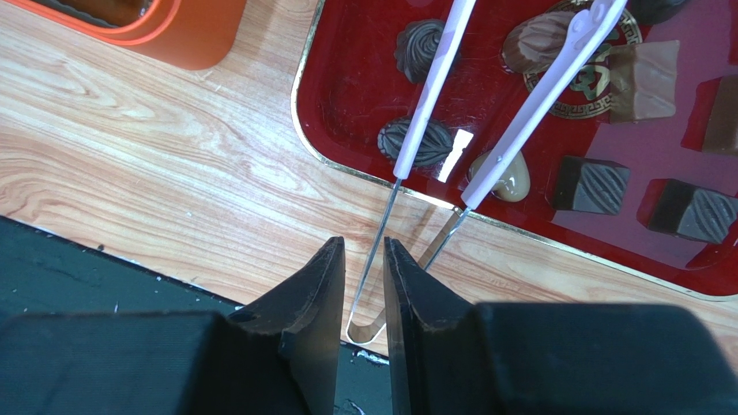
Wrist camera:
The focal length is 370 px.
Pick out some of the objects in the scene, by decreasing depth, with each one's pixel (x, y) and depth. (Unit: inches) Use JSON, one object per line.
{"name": "red tray", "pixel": [349, 84], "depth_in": 7.1}
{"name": "milk chocolate candy", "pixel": [514, 183], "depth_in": 6.9}
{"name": "dark chocolate candy", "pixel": [683, 210], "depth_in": 6.8}
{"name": "dark chocolate candy", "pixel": [591, 185], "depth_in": 6.7}
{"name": "dark chocolate candy", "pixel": [436, 143], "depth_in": 6.7}
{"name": "dark chocolate candy", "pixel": [415, 52], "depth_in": 6.4}
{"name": "milk chocolate candy", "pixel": [533, 45], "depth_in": 6.3}
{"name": "milk chocolate candy", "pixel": [643, 76], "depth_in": 6.3}
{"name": "orange plastic container", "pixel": [189, 34], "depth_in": 5.7}
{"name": "white tongs", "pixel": [588, 28], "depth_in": 5.2}

